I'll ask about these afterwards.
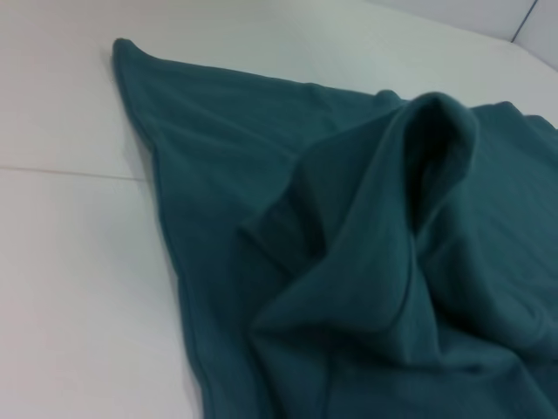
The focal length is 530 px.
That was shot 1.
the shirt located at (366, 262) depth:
21.7 cm
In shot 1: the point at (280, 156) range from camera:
39.1 cm
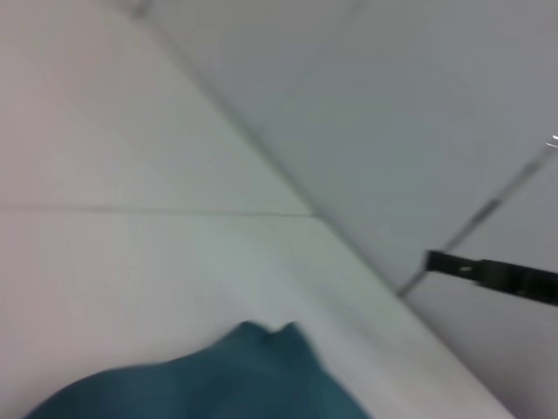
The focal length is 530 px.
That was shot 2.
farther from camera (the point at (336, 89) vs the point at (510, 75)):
The point at (336, 89)
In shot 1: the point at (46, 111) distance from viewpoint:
34.3 cm
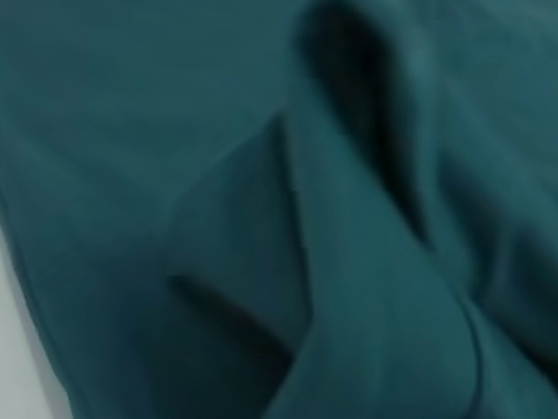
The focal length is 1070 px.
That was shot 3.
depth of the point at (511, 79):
46.5 cm
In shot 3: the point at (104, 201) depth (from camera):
32.6 cm
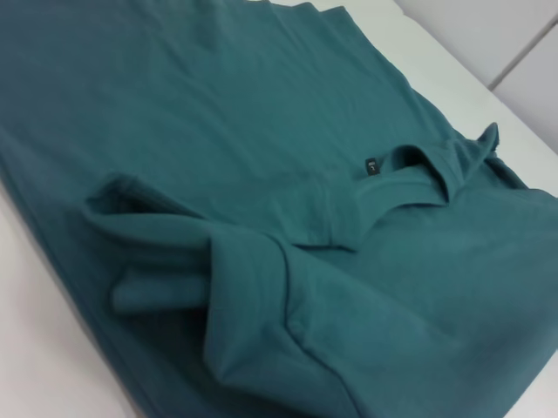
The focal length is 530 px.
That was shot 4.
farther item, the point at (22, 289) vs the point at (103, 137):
The point at (103, 137)
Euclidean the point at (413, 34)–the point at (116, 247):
73.1 cm
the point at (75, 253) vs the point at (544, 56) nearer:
The point at (75, 253)
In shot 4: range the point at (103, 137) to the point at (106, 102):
3.3 cm
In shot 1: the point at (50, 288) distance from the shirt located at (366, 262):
13.7 cm
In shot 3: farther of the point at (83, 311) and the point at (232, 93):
The point at (232, 93)
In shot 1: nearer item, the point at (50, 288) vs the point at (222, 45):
The point at (50, 288)
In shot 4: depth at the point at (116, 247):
24.7 cm
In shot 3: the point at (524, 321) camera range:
32.3 cm
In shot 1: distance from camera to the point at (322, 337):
25.3 cm
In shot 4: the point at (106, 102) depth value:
32.9 cm
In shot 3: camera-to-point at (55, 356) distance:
26.9 cm
